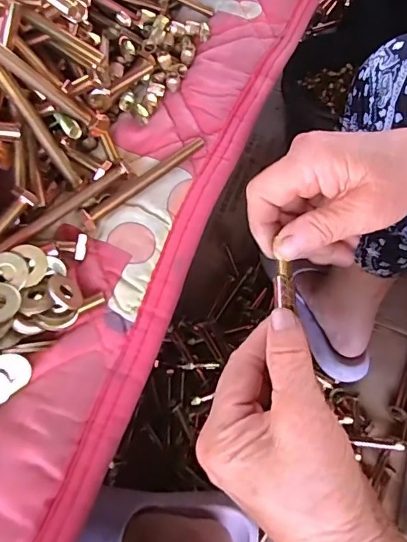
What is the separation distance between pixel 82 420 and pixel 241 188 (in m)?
0.581

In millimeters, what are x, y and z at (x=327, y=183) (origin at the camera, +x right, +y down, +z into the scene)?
(67, -50, 235)

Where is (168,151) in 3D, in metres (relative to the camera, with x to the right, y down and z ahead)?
(-0.025, -0.096, 0.342)

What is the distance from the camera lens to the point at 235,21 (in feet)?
1.239

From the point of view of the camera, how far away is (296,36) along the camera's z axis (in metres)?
0.381

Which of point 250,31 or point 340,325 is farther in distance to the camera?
point 340,325

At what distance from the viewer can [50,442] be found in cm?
28.2

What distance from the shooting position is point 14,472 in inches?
10.88

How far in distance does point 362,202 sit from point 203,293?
1.743 feet

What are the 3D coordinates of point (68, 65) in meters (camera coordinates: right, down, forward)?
(-0.099, -0.158, 0.324)

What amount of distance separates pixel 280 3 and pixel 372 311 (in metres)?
0.427

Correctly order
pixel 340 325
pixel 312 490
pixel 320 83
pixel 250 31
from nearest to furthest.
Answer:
1. pixel 312 490
2. pixel 250 31
3. pixel 340 325
4. pixel 320 83

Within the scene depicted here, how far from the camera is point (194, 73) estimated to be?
35.9cm

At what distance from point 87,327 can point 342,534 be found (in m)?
0.173

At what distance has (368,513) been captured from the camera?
0.215 m

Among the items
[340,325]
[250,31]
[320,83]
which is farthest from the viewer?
[320,83]

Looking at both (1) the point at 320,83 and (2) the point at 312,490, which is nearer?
(2) the point at 312,490

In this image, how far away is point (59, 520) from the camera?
0.924 feet

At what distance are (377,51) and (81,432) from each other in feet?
1.296

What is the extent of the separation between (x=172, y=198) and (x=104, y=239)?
0.053m

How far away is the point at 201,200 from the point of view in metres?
0.320

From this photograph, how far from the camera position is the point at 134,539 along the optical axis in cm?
53.4
